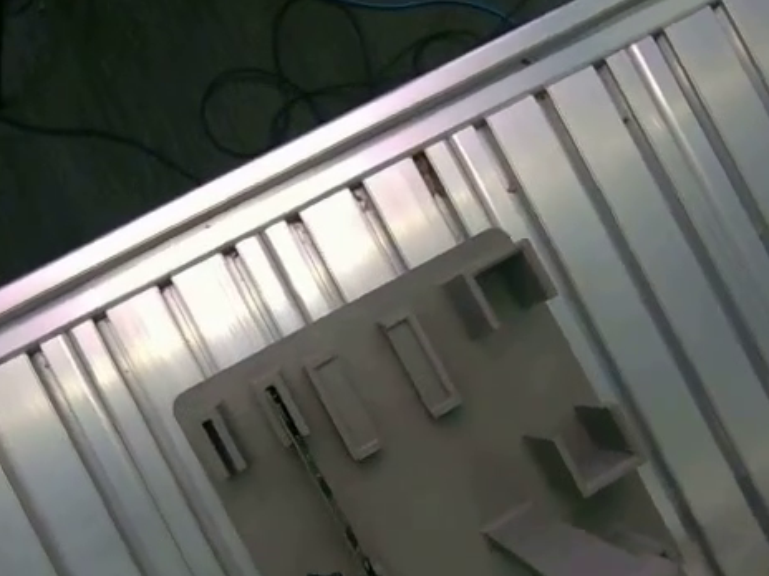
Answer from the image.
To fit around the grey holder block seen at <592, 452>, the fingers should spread 5 centimetres.
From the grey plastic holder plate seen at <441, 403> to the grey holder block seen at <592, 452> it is 9 centimetres.
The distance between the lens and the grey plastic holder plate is 35 centimetres.
